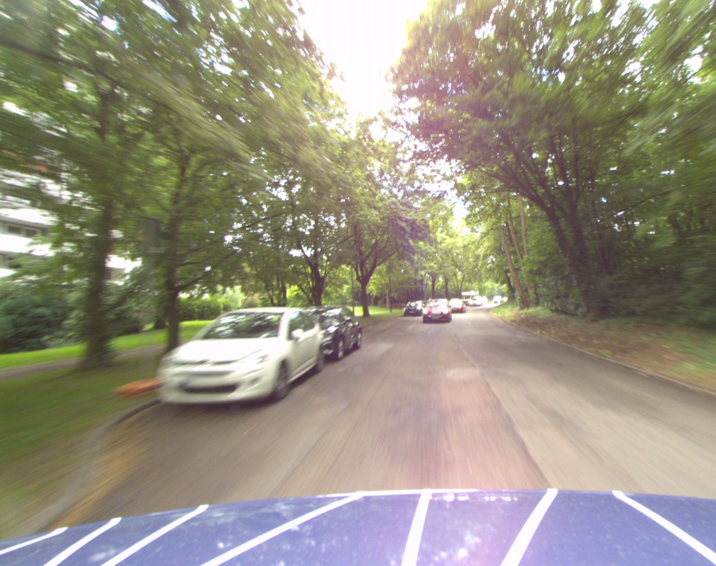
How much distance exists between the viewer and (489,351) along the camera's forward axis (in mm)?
11358

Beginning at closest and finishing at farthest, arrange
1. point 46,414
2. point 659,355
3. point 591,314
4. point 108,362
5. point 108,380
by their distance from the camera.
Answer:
1. point 46,414
2. point 659,355
3. point 108,380
4. point 108,362
5. point 591,314

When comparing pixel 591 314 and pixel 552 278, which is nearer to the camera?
pixel 591 314

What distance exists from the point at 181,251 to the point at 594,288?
14302mm

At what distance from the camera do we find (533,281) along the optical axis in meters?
22.9

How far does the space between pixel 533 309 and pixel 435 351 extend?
671 inches

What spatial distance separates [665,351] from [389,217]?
47.4ft

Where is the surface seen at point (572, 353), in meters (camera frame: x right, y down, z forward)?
(6.42, 2.10, 10.00)

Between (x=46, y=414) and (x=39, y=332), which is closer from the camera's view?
(x=46, y=414)

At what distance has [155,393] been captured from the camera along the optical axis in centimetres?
594

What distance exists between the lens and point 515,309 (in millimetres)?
31610

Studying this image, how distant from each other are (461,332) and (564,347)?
7743mm

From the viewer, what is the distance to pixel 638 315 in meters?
10.9

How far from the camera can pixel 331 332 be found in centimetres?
1022

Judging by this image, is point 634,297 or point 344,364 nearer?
point 344,364

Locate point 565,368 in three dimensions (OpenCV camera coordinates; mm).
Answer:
(4981, 2027, 8022)

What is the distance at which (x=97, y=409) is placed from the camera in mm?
6717

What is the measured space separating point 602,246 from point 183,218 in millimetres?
17034

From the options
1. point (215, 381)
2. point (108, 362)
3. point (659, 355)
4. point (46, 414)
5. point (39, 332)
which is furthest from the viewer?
point (39, 332)

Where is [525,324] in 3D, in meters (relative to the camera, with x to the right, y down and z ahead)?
(9.32, 2.25, 19.05)

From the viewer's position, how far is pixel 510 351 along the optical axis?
11322mm

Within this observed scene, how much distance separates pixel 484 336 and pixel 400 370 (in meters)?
8.84

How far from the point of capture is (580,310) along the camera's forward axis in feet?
46.0
